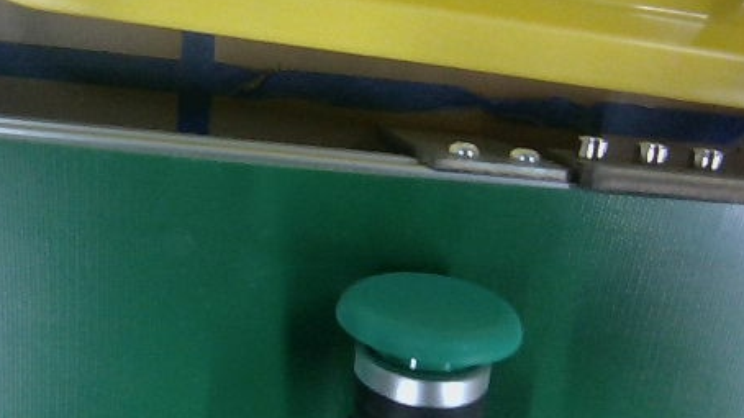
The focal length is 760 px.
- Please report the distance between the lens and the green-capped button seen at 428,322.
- 16.7 cm
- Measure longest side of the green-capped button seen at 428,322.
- 4.2 cm
